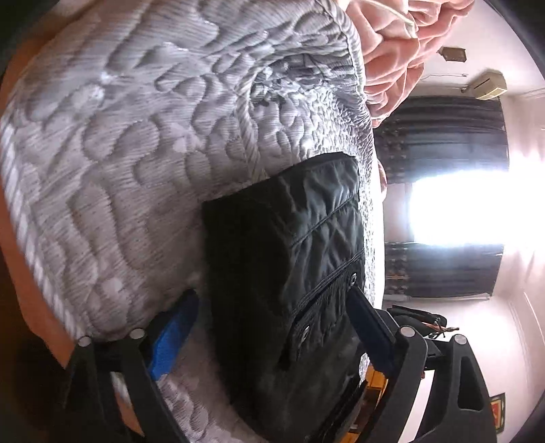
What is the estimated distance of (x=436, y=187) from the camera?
7.623 ft

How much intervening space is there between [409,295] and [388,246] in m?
1.084

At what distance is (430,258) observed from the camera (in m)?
2.683

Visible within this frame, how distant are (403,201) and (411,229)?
489mm

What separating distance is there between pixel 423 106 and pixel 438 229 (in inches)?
72.97

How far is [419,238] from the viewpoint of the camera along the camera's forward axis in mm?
2762

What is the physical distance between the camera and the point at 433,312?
8.137ft

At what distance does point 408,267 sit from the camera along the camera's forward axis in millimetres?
2935

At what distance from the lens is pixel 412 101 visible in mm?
1977

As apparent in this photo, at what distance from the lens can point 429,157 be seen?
7.204ft

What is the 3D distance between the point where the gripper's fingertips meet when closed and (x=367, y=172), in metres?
0.445

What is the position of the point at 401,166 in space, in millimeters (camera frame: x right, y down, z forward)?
(1839, -938, 2471)

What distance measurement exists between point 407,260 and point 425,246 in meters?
0.393

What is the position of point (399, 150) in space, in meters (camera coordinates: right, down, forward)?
(1.789, -1.153, 2.396)

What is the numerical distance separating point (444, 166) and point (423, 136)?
515mm

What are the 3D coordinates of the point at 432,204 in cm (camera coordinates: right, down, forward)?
(240.1, -40.5, 246.1)

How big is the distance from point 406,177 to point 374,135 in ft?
2.480

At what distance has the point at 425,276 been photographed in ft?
9.191

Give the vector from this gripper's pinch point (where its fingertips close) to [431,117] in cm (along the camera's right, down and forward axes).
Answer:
(219.7, -161.9, 179.4)

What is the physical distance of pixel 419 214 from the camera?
2.628m

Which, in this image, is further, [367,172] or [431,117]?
[431,117]
